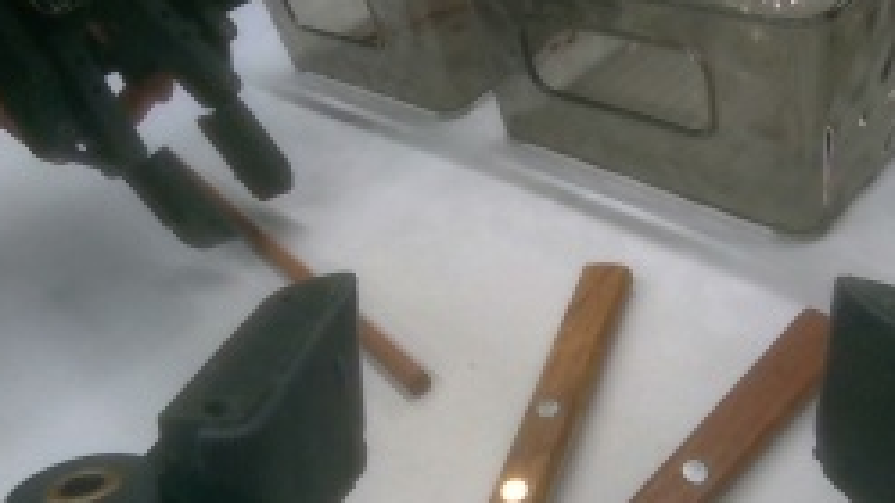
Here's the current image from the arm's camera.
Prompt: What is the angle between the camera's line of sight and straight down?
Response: About 53 deg.

